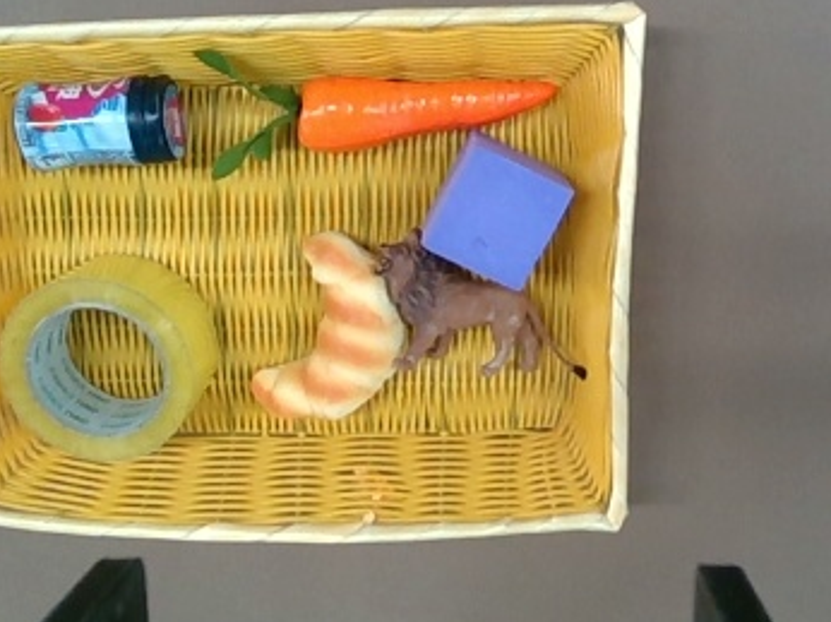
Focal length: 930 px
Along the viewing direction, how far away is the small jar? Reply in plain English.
488 mm, roughly.
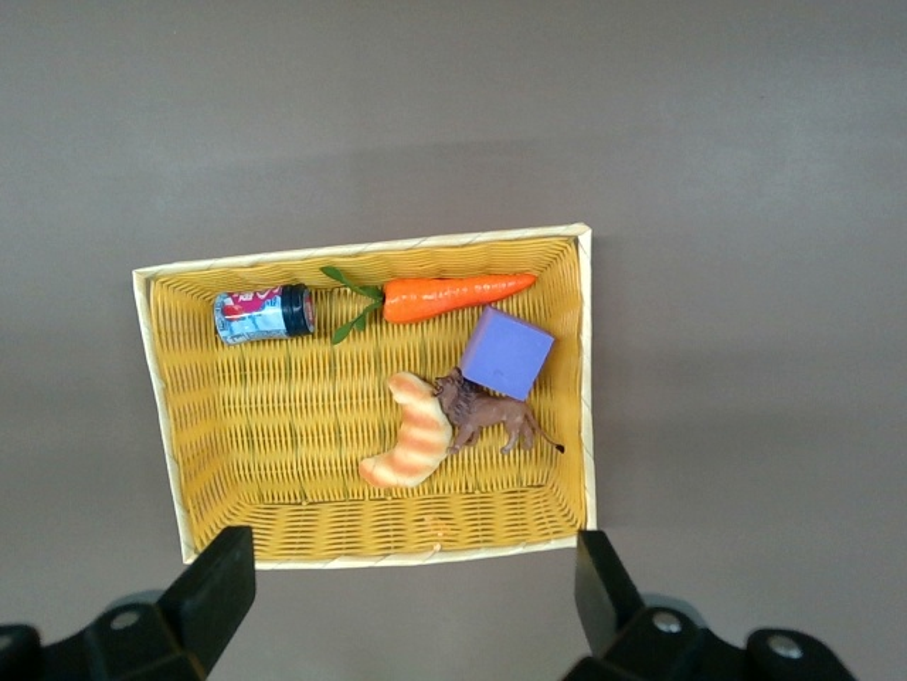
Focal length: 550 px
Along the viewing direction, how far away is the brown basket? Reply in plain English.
546 mm, roughly.
